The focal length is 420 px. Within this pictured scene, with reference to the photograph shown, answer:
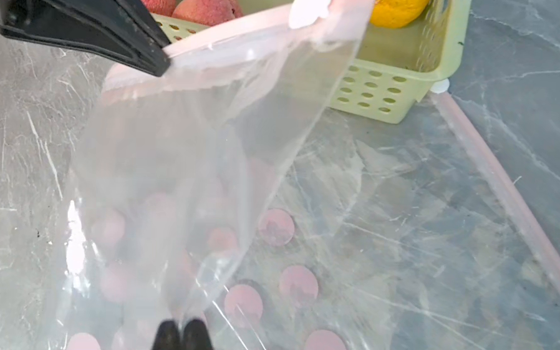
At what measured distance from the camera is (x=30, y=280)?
317 millimetres

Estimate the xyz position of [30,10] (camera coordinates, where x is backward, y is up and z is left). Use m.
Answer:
(-0.151, 0.063, 0.104)

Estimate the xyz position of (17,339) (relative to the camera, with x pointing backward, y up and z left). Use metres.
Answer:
(-0.304, -0.117, 0.200)

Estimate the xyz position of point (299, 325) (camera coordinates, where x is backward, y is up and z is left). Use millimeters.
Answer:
(-312, -92, -8)

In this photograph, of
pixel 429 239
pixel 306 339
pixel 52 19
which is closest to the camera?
pixel 52 19

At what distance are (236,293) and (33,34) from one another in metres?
0.22

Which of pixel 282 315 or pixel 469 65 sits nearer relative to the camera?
pixel 282 315

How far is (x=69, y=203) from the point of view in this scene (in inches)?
12.54

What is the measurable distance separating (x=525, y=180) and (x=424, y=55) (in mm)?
106

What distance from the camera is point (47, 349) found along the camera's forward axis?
0.986ft

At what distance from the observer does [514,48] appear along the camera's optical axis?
382mm

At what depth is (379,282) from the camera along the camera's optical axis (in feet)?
1.06

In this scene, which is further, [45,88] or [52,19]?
[45,88]

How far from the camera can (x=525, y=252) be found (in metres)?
0.33

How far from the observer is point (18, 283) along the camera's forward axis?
0.32m

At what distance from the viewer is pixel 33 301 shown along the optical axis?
0.31m

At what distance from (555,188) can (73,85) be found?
0.39 meters

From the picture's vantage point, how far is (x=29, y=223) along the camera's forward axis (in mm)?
329

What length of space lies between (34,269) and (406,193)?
0.963 feet

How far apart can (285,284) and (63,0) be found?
24.1 cm

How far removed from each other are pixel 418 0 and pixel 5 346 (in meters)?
0.40

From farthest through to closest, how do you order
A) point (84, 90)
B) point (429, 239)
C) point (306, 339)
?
point (84, 90), point (429, 239), point (306, 339)
